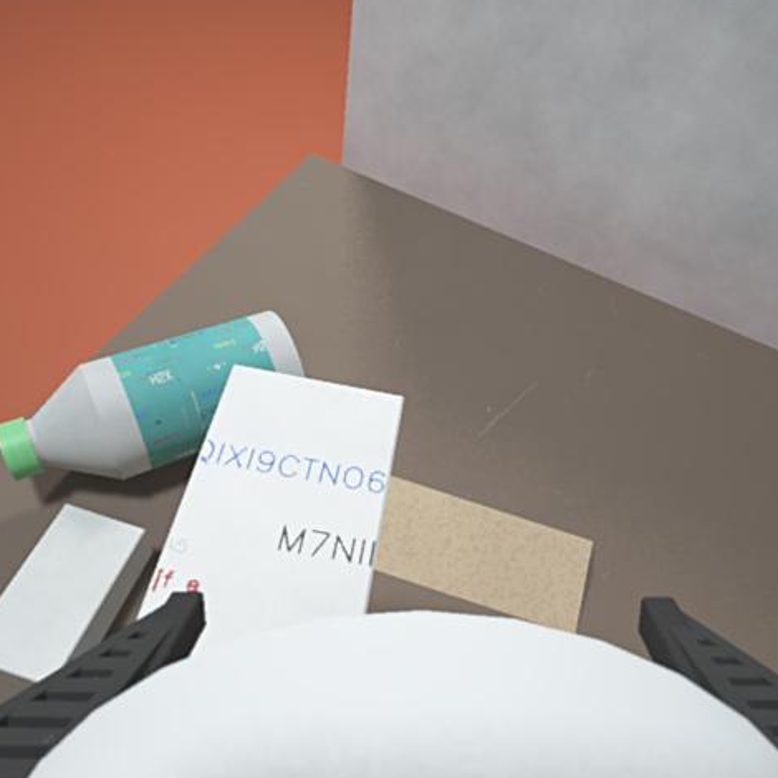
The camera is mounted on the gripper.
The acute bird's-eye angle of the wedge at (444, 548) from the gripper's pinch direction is 15 deg.
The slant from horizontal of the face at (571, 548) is 10 deg.
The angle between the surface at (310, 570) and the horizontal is 0 deg.
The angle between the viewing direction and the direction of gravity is 38 deg.
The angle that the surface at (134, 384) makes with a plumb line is 77 deg.
